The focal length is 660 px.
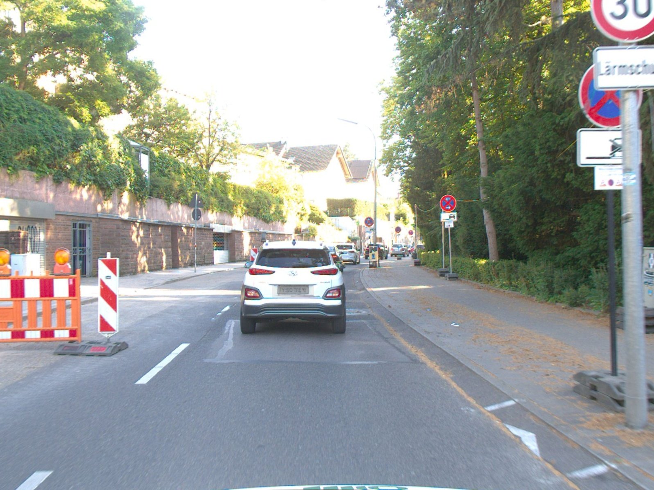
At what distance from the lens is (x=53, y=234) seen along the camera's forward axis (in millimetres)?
23523

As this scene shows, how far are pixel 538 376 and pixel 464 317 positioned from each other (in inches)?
213

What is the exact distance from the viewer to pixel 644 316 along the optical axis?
33.1 ft

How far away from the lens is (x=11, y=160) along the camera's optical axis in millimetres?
21331

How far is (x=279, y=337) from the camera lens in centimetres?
1075

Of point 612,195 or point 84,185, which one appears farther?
point 84,185

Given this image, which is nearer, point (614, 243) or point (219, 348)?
point (219, 348)

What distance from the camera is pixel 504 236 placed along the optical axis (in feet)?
85.9

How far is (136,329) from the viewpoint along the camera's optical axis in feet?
38.5

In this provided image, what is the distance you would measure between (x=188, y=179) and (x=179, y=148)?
5926 millimetres

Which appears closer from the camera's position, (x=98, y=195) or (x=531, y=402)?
(x=531, y=402)

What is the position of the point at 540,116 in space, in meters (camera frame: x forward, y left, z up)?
(15.40, -4.97, 2.85)

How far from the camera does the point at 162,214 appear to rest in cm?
3554

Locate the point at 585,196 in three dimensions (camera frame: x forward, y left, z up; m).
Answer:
(16.23, -6.34, 1.14)

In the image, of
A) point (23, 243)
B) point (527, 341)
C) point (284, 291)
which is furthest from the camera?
point (23, 243)

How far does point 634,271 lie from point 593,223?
2.52m

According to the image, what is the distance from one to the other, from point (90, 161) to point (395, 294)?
570 inches

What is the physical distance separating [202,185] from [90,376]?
37.5 meters

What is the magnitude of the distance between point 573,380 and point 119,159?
86.3 ft

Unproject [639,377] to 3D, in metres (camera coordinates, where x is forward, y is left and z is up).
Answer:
(6.73, -3.16, -1.28)

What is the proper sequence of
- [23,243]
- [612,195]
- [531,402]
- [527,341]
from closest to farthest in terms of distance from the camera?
[531,402]
[527,341]
[612,195]
[23,243]

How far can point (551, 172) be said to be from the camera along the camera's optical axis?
13.9m

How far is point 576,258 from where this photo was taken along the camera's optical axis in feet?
50.0
